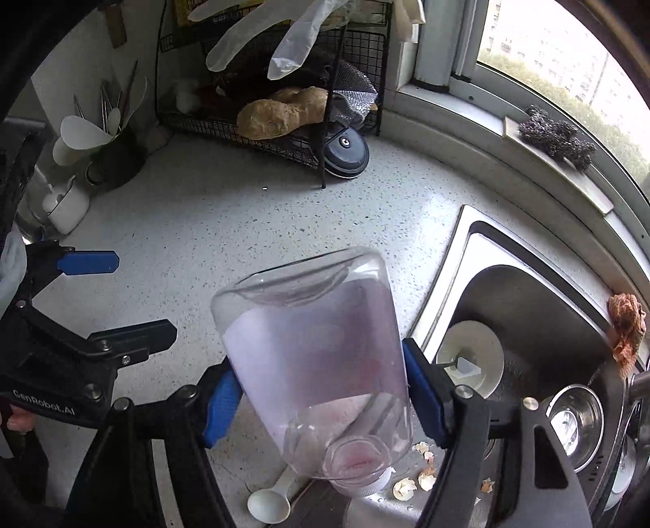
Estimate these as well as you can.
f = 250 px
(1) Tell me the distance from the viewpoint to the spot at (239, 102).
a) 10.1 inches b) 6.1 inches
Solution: a)
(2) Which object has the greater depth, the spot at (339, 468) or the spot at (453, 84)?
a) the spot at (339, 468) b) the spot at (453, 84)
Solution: b)
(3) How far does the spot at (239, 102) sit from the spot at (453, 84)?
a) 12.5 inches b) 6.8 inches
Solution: a)
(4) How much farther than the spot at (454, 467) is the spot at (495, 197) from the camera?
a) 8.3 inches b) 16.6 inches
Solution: a)
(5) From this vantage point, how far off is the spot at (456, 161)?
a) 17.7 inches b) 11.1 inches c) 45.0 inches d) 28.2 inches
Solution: b)
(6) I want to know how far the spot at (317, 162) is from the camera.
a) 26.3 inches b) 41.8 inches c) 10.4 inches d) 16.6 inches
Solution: c)
